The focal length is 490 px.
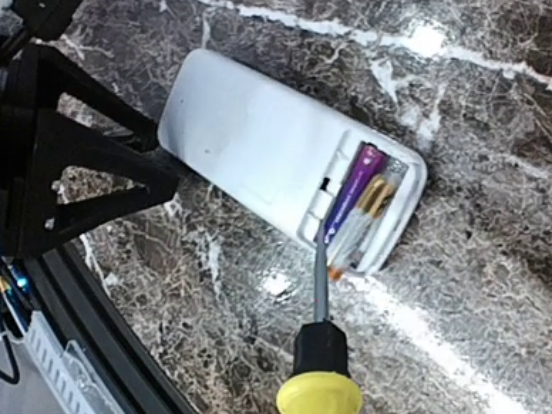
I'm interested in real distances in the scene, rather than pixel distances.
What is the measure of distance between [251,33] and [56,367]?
0.289m

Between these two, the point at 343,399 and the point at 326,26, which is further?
the point at 326,26

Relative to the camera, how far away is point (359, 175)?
181mm

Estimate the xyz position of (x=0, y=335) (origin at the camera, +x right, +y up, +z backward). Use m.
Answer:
(-0.255, -0.116, -0.391)

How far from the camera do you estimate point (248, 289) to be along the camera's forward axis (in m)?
0.234

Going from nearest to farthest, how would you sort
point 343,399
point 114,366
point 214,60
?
1. point 343,399
2. point 214,60
3. point 114,366

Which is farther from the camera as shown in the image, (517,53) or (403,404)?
(403,404)

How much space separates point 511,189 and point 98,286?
257 millimetres

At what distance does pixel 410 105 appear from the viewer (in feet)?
0.606

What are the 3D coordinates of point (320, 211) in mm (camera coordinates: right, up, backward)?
(17, -2, -190)

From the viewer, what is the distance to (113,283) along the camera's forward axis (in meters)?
0.299

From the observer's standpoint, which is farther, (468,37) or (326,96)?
(326,96)

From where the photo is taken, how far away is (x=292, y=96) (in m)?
0.198

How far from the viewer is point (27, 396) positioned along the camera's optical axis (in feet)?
1.262

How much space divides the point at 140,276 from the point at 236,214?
0.086m

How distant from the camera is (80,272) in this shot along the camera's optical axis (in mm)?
322

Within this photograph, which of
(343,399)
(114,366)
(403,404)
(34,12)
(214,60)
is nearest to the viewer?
(343,399)

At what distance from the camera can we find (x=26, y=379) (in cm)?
38.3

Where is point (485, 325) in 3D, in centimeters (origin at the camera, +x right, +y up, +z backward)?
(7.8, -4.5, -16.8)

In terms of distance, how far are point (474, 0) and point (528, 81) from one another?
0.040 meters

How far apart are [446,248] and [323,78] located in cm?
9.0

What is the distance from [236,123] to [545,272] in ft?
0.463

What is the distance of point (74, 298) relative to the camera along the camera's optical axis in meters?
0.326
